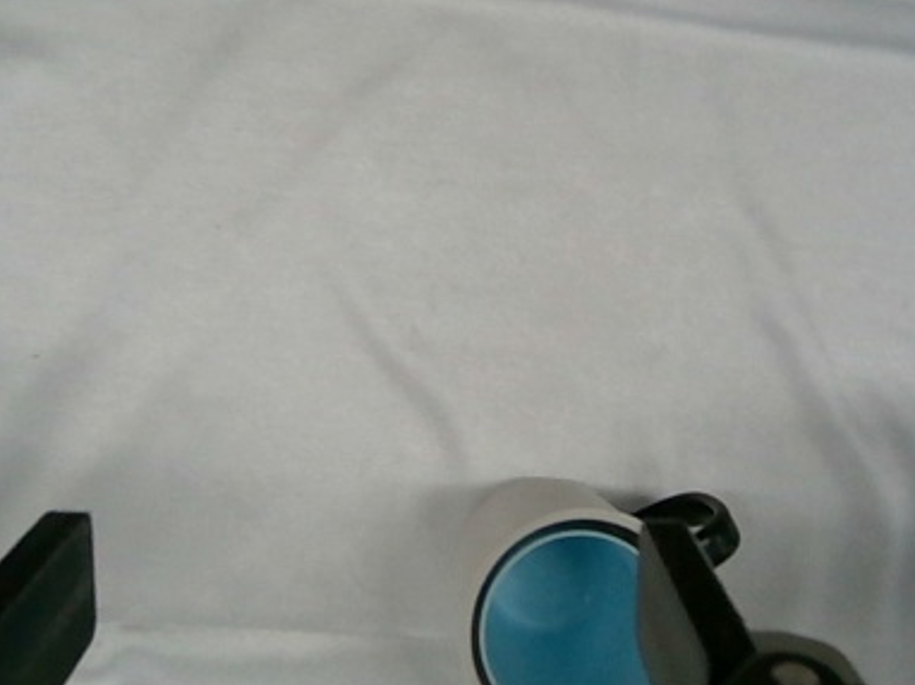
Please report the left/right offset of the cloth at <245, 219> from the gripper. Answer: left 7.6 centimeters
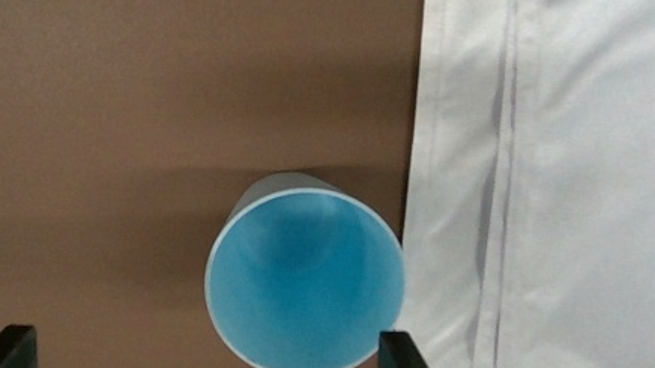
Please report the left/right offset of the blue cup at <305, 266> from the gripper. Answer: right 4.2 centimeters
